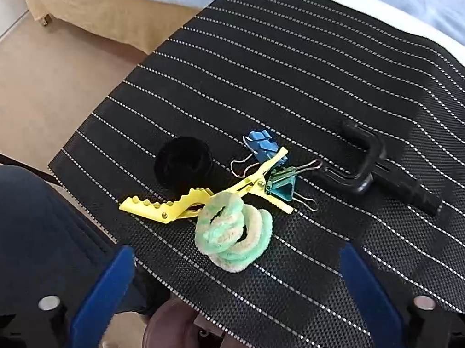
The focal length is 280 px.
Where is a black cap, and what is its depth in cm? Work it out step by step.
Pixel: (182, 162)
Endpoints: (158, 182), (211, 156)
Apparent span = sqrt((211 - 158)**2 + (182 - 156)**2) = 59 px
Actual span ~ 3.6 cm
Depth = focal length * actual span / apparent span = 280 * 3.6 / 59 = 17.1 cm
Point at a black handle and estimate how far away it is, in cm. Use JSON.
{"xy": [378, 171], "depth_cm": 15.3}
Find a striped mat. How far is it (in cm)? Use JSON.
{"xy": [350, 65], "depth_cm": 20.7}
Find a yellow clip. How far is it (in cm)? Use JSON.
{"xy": [189, 201], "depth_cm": 15.8}
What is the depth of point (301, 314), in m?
0.139
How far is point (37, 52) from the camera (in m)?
1.064
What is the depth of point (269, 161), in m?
0.155
